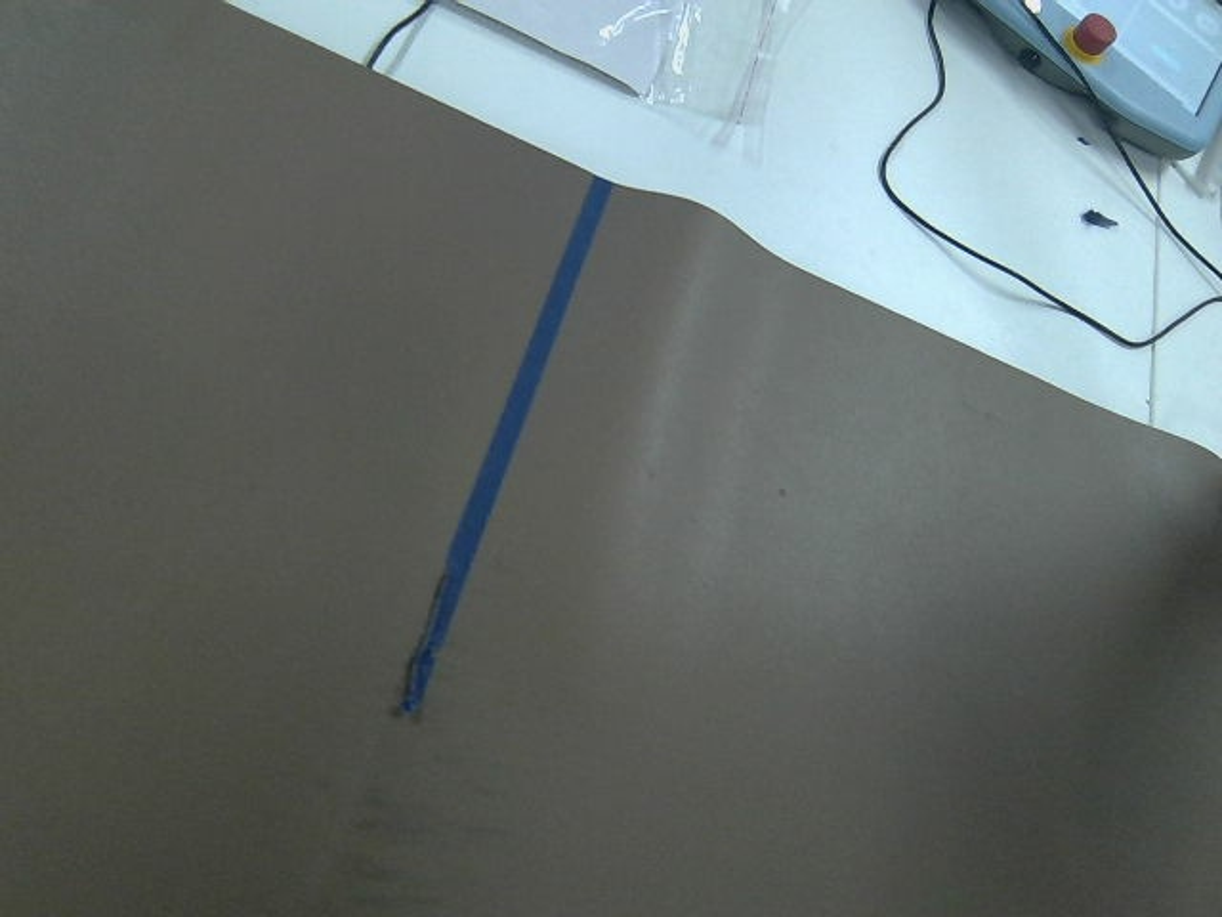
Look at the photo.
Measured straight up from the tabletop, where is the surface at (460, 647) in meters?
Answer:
0.000 meters
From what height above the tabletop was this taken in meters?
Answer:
0.334 meters
